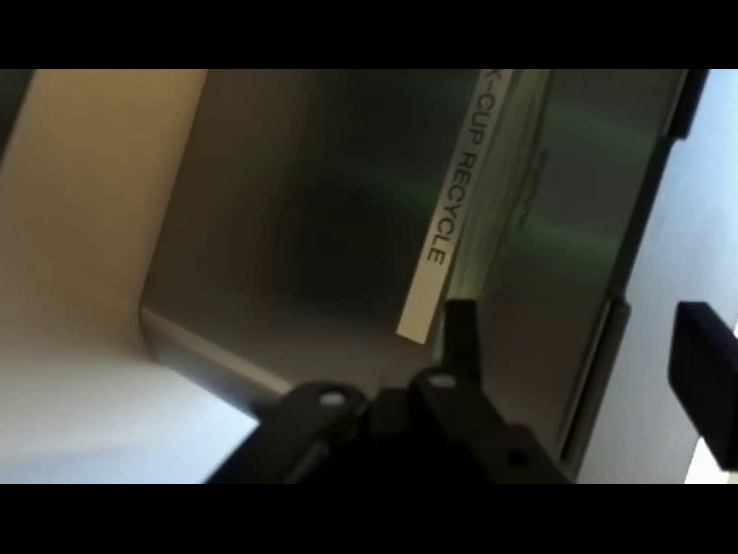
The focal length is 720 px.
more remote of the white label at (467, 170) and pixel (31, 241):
pixel (31, 241)
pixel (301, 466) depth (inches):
4.0
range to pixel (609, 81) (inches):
8.6
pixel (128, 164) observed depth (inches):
12.9
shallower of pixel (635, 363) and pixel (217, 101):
pixel (635, 363)
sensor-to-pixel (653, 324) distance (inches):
9.0
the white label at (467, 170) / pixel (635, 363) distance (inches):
3.4
